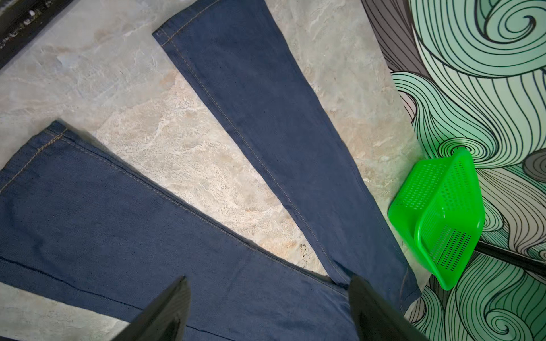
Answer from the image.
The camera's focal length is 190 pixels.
Does reaching the denim @ 222,41 mean moving the hand left or right? Tell me briefly.
=> Left, I think.
After going 8 in forward, am I still short of the denim @ 222,41?
=> Yes
Looking through the wrist camera, do I go up or down to face the denim @ 222,41 head-on? Tell me briefly.
=> Up, in the image.
